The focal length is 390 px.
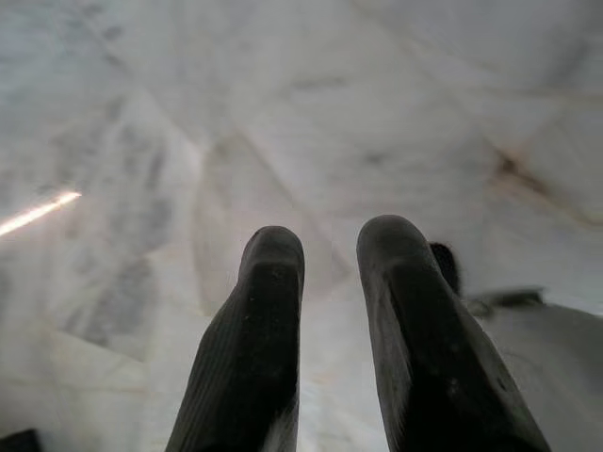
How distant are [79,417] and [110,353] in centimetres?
15.2

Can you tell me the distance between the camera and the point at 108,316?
770 mm

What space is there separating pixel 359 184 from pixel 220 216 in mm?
257

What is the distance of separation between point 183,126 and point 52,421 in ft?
2.170

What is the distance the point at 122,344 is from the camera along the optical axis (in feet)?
2.490

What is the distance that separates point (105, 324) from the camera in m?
0.772

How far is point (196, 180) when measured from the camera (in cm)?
73.0

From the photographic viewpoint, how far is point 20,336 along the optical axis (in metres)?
0.824

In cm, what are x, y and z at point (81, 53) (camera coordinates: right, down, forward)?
(-48.4, -38.1, 84.6)

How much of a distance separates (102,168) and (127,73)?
209 mm

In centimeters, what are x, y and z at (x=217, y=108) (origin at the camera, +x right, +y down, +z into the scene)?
(-16.3, -22.6, 74.3)

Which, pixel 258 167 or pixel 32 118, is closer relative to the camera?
pixel 258 167

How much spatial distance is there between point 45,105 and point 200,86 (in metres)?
0.375

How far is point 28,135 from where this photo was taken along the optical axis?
0.853 meters

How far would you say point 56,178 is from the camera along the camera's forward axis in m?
0.828

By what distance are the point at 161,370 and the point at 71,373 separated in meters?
0.220

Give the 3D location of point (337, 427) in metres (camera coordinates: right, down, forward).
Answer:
(0.059, 0.330, 0.629)

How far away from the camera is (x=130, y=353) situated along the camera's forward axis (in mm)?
754

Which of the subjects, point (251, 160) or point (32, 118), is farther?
point (32, 118)

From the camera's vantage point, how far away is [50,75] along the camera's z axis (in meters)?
0.856
